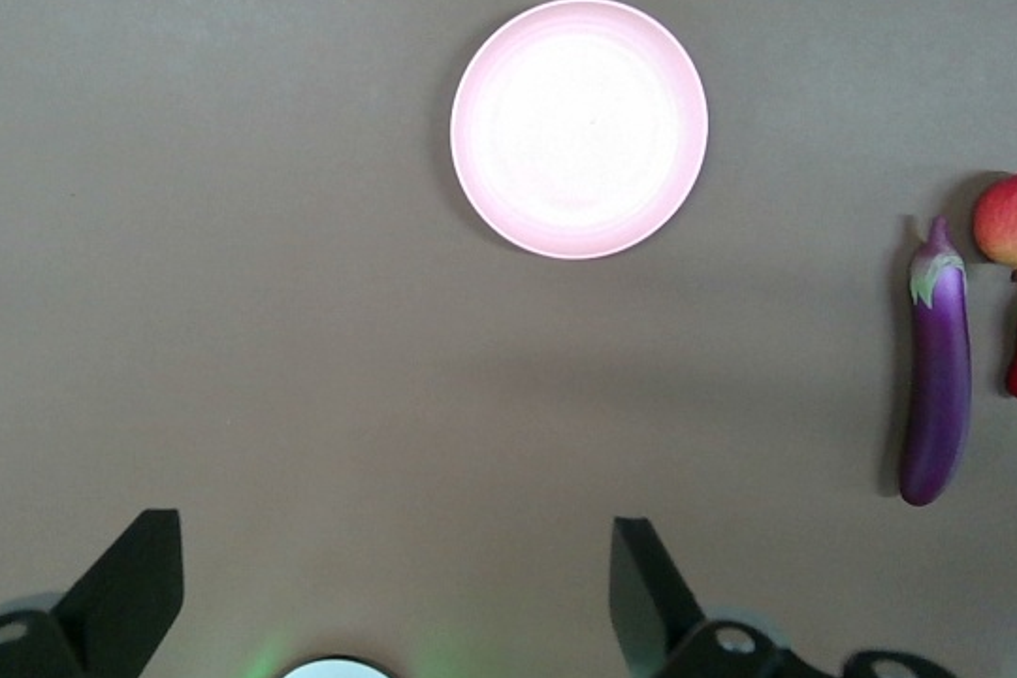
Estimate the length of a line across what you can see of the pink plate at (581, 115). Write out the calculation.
Actual size ≈ 19.6 cm
Edges: (452, 128), (707, 128)
Apparent size = 707 - 452 = 255 px
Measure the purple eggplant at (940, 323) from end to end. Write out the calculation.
Actual size ≈ 24.2 cm
Edges: (932, 500), (946, 222)
Apparent size = sqrt((946 - 932)^2 + (500 - 222)^2) = 278 px
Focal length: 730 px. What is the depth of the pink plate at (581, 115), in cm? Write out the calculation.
Distance from the camera = focal length * actual size / apparent size = 730 * 19.6 / 255 = 56.1 cm
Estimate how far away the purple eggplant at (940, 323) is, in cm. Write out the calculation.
Distance from the camera = focal length * actual size / apparent size = 730 * 24.2 / 278 = 63.5 cm
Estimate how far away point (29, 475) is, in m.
0.663
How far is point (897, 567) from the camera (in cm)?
66.8
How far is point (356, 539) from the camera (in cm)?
67.1
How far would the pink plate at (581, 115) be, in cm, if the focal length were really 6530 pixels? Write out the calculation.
Distance from the camera = focal length * actual size / apparent size = 6530 * 19.6 / 255 = 501.9 cm
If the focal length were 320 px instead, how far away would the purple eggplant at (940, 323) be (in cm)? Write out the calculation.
Distance from the camera = focal length * actual size / apparent size = 320 * 24.2 / 278 = 27.9 cm
